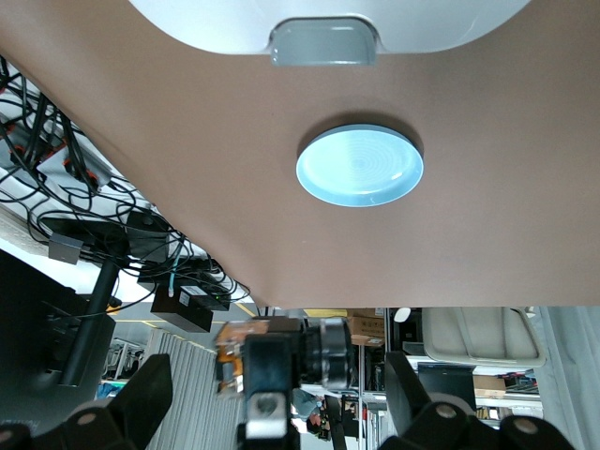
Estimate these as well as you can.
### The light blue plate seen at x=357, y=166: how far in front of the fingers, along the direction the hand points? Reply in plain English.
Along the tool axis, the light blue plate seen at x=357, y=166 sits beyond the tool tip by 16.1 in.

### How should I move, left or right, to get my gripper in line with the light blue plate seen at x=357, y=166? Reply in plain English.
Relative to the end effector, the light blue plate seen at x=357, y=166 falls on the right.

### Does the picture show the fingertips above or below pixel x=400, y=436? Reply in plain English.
The fingertips appear above pixel x=400, y=436 in the picture.

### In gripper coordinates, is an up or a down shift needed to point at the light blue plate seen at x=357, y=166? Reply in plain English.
To aim directly at the light blue plate seen at x=357, y=166, the end effector must shift, in its own frame, up.

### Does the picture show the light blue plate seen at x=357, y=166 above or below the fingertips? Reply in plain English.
In the picture, the light blue plate seen at x=357, y=166 is above the fingertips.

